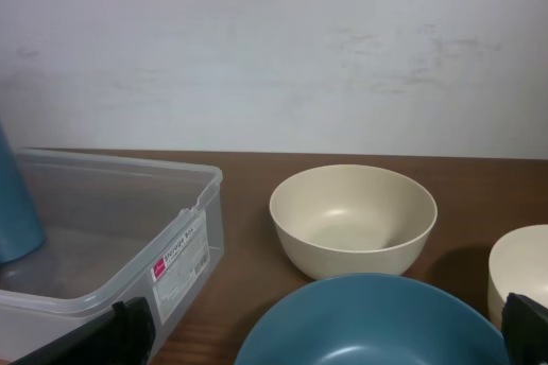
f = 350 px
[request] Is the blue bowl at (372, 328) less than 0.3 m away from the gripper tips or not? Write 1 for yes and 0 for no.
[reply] 1
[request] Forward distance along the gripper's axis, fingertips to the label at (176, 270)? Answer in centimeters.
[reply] Approximately 14.5 cm.
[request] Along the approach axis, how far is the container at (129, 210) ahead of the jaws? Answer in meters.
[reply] 0.262 m.
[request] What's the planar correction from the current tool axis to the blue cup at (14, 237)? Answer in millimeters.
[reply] In the end effector's frame, pointing the fingers straight at the blue cup at (14, 237) calls for a shift of 325 mm left and 125 mm down.
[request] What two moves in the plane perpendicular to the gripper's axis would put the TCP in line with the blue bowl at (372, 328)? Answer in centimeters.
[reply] It's 4.0 cm right and 13.5 cm down in the gripper's frame.
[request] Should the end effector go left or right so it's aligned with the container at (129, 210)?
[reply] Hmm, left.
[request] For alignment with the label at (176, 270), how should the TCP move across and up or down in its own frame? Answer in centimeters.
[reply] The sideways and vertical offset from the gripper's axis to the label at (176, 270) is 11.2 cm left and 9.7 cm down.
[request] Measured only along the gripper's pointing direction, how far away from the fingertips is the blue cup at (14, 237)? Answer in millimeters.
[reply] 235 mm or so.
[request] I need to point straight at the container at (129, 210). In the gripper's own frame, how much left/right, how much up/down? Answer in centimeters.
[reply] To center the container at (129, 210) on the tool axis, the gripper moves 21.2 cm left and 10.7 cm down.
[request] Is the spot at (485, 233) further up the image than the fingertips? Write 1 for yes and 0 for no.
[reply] 1.
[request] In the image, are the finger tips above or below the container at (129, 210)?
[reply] The finger tips appear below the container at (129, 210) in the image.
